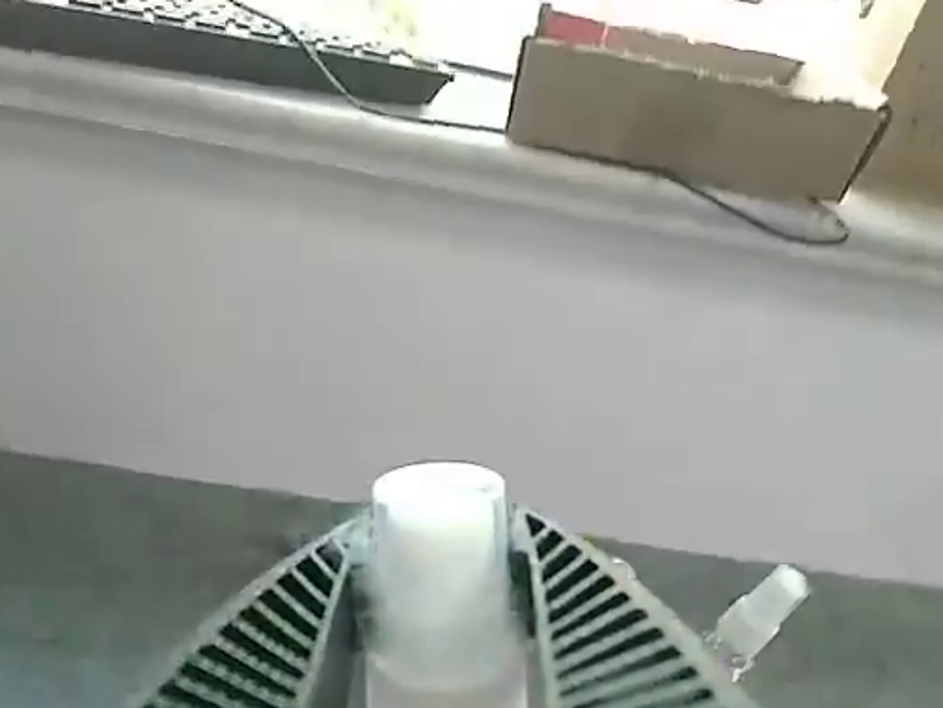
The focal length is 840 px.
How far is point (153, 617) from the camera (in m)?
0.472
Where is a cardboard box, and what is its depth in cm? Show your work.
Location: (761, 138)
Edges: (511, 104), (878, 138)
Size in the image = sqrt((878 - 511)^2 + (138 - 104)^2) = 369 px
Actual size ≈ 17.9 cm
Depth = focal length * actual size / size in the image = 840 * 17.9 / 369 = 40.7 cm
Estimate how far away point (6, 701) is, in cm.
41.4
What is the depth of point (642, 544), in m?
0.603
